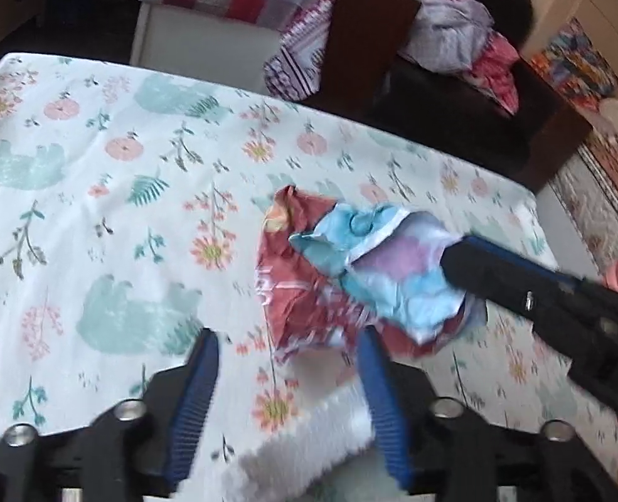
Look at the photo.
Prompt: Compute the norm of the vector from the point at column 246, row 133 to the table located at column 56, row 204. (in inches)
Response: 5 in

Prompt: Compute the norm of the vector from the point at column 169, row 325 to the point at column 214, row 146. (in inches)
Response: 5 in

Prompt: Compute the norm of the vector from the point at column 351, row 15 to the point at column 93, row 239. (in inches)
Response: 31 in

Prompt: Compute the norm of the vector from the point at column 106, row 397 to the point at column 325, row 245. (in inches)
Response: 4 in

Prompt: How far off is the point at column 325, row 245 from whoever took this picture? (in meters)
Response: 0.15 m

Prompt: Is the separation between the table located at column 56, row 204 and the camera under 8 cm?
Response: nope

